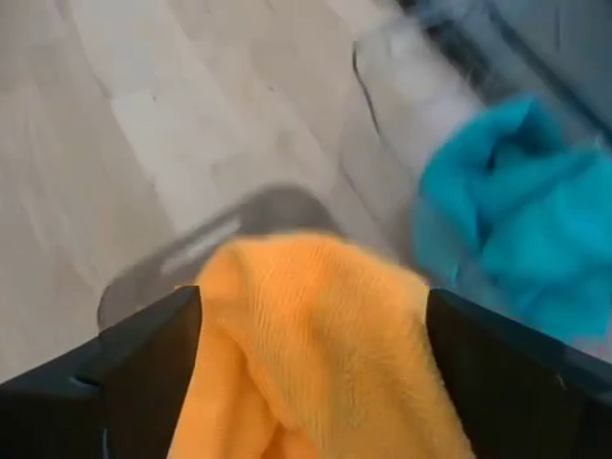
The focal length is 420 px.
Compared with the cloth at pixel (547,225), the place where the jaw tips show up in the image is lower.
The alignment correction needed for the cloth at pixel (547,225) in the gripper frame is 15.4 cm right and 3.0 cm down.
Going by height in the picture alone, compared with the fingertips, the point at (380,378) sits lower.
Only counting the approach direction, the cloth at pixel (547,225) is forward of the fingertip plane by 14.3 cm.
